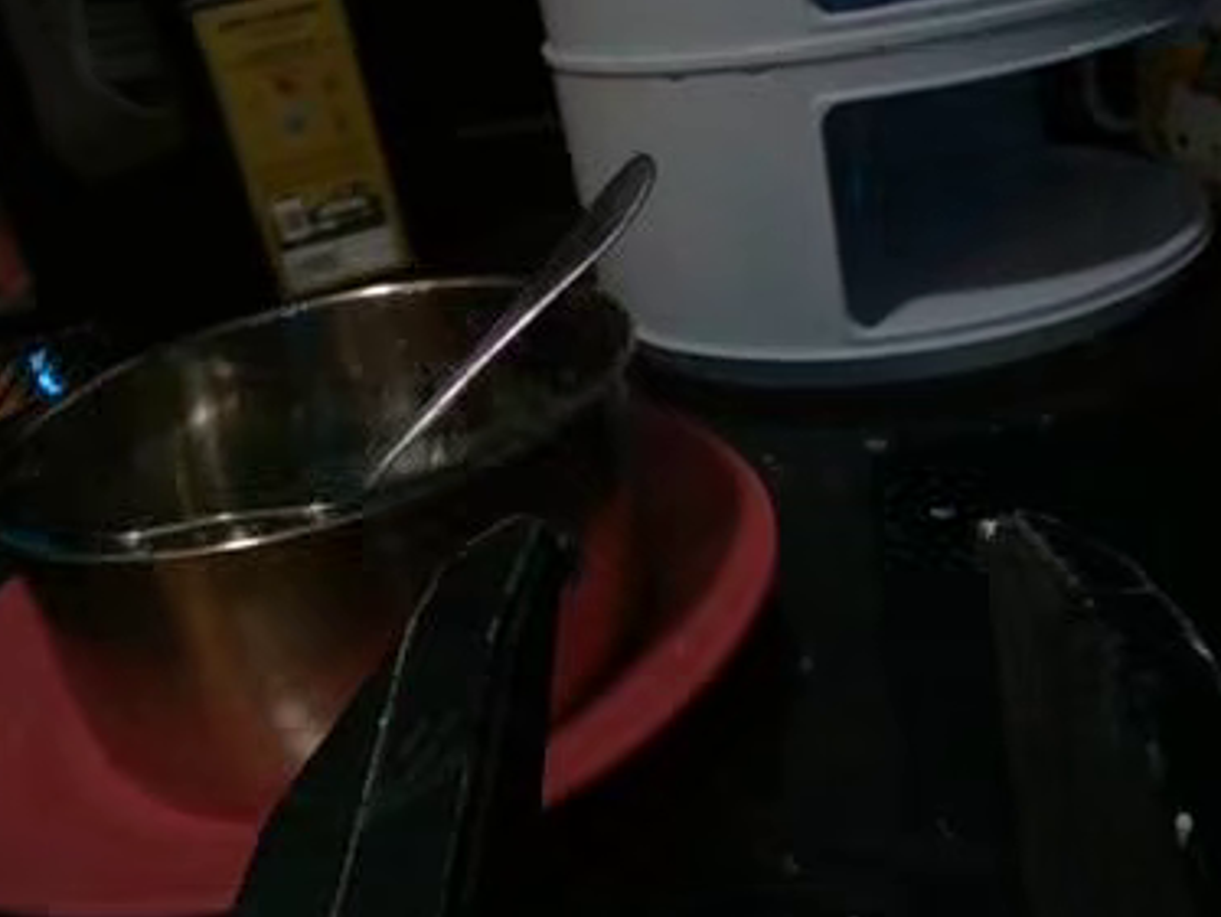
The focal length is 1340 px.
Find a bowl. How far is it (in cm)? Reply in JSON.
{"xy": [194, 536], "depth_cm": 24.2}
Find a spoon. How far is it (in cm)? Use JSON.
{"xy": [599, 226], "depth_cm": 35.2}
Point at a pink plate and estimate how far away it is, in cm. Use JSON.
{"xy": [4, 807], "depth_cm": 28.3}
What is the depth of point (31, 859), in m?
0.263
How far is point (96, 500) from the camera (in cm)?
31.6
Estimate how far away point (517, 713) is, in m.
0.083
